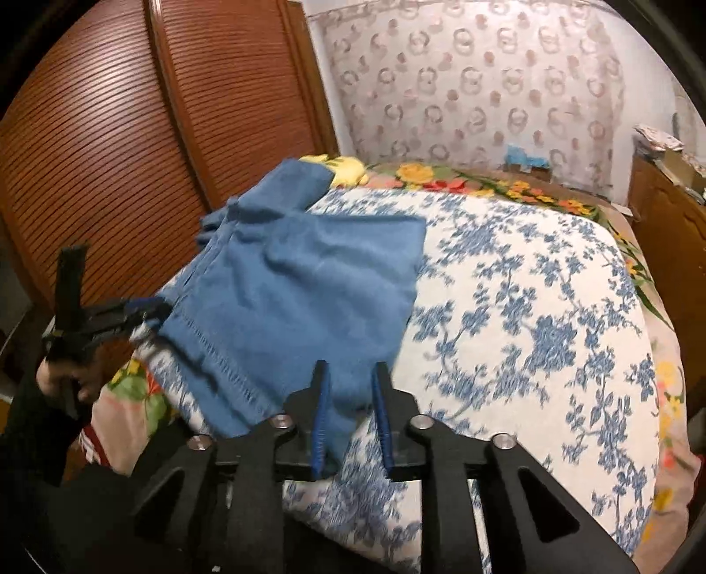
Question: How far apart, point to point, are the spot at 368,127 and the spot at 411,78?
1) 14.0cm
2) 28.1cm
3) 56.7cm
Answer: 3)

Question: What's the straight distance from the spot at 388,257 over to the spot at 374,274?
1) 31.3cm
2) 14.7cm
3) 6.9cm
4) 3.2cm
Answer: 4)

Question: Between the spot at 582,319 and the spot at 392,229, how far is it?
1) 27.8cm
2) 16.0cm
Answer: 1)

